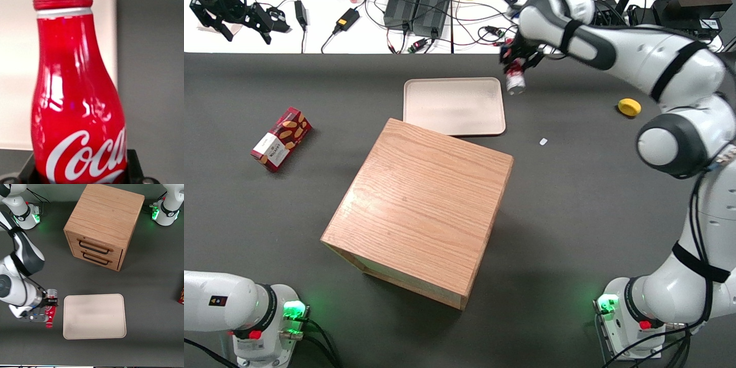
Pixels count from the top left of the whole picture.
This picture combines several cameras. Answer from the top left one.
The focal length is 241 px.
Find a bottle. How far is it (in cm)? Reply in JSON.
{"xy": [76, 109], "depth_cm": 10.1}
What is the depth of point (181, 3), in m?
0.323
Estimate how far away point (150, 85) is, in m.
0.346
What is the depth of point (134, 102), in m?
0.353
